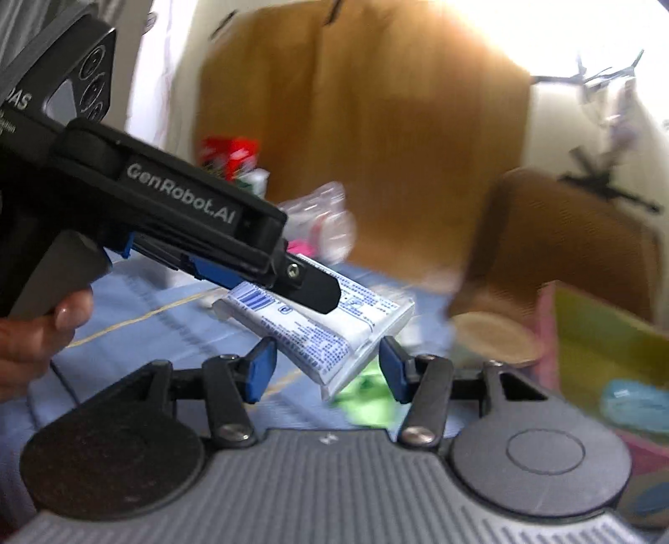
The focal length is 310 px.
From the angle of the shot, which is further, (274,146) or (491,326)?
(274,146)

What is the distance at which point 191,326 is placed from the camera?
0.28m

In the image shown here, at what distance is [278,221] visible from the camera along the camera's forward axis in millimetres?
109

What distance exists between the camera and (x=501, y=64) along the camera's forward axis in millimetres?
388

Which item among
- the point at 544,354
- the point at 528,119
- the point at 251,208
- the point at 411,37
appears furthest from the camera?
the point at 411,37

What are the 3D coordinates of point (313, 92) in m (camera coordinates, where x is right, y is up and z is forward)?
(-0.027, 0.357, 0.562)

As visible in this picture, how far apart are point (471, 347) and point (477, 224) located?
13.03 inches

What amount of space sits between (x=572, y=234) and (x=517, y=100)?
24.3 centimetres

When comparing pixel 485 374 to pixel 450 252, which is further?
pixel 450 252

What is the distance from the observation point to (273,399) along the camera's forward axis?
215 millimetres

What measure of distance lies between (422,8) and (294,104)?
0.34 m

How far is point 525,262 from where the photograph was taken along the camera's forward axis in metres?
0.43

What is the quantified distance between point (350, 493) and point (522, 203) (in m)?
0.52

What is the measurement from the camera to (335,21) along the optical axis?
48.9 centimetres

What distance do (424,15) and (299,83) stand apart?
0.30 metres

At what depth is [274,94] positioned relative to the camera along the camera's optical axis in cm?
59.7

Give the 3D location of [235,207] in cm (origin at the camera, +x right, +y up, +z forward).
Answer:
(-3.1, 2.1, 10.2)

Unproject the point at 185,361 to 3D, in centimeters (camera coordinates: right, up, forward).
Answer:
(-11.7, -7.8, 23.2)

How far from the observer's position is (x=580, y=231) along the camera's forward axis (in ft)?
1.24

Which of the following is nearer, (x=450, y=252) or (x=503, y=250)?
(x=503, y=250)

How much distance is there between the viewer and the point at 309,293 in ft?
0.46

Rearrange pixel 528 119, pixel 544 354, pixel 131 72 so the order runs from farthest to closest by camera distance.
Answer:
1. pixel 131 72
2. pixel 528 119
3. pixel 544 354

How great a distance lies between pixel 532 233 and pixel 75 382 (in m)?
0.60
